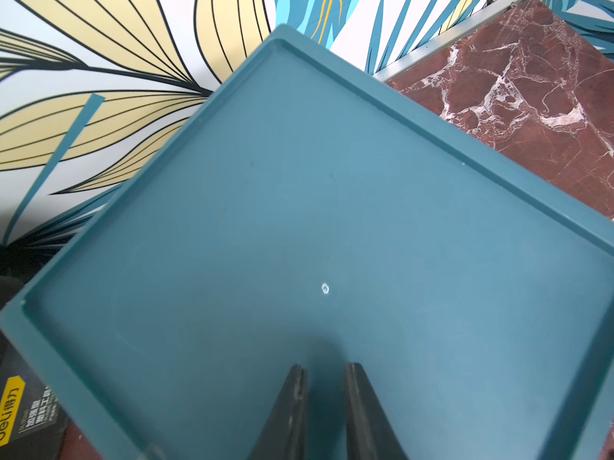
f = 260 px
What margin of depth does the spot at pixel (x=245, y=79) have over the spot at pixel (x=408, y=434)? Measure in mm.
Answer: Around 51 mm.
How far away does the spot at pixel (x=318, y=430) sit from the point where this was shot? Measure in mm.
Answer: Around 92 mm.
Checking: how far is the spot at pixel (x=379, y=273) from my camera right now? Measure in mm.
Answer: Around 106 mm.
